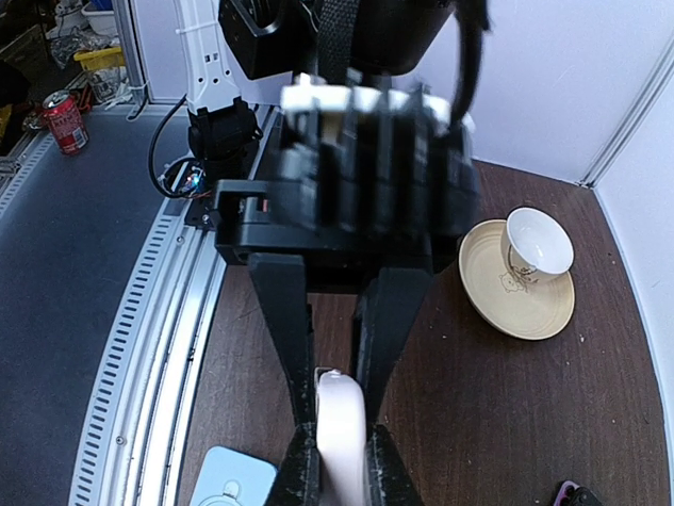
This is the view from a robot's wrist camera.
### How far is pixel (316, 14) from where the picture was taken in inches? Just the number.
5.9

### How far is pixel (581, 304) from where the picture was taken in inches? Just the number.
19.2

### How far is pixel (508, 145) from where the picture was taken in inches? Just the number.
26.5

### How far is pixel (405, 371) from where the picture was taken in inches? Just the number.
16.0

### How far is pixel (255, 203) from where the picture was taken in inches? Just the number.
5.0

### How far is pixel (580, 324) from where the picture was taken in inches? Just the number.
18.3

